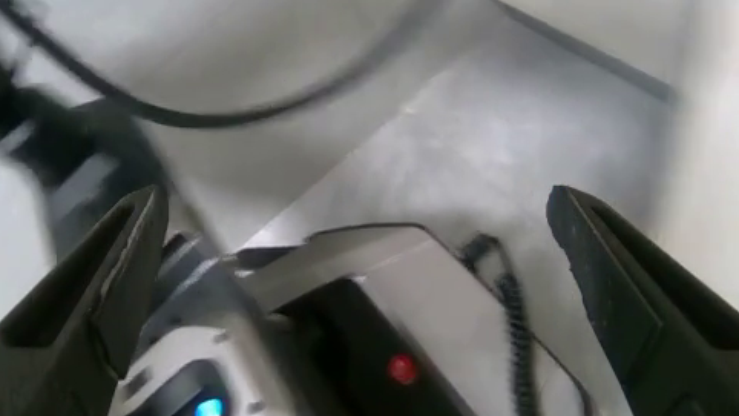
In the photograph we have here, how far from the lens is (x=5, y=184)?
2.134ft

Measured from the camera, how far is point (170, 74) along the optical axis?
27.69 inches

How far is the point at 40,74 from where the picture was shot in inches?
24.15

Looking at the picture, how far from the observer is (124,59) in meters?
0.655

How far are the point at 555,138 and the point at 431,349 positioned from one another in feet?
1.397

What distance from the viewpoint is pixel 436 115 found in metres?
0.957

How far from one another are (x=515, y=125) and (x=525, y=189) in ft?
0.414

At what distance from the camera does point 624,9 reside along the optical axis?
0.581 metres

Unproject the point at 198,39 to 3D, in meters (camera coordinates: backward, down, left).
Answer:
(-0.691, -0.240, 0.244)

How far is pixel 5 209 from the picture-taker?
67.0 centimetres

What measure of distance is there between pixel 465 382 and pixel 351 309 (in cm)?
16.2

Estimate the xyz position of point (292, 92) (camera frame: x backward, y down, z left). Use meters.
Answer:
(-0.831, -0.193, 0.132)

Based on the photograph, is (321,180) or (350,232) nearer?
(350,232)

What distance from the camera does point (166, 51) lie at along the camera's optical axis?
2.226 ft

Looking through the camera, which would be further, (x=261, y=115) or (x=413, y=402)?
(x=261, y=115)

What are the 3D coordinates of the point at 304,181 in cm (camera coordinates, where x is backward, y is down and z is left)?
(-98.5, -5.2, 13.2)

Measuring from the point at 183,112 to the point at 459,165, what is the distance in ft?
1.539

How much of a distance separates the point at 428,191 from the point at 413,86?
0.219 m

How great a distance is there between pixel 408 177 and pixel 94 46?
1.782 ft

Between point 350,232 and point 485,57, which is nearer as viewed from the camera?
point 350,232

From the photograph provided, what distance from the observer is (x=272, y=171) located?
3.025ft
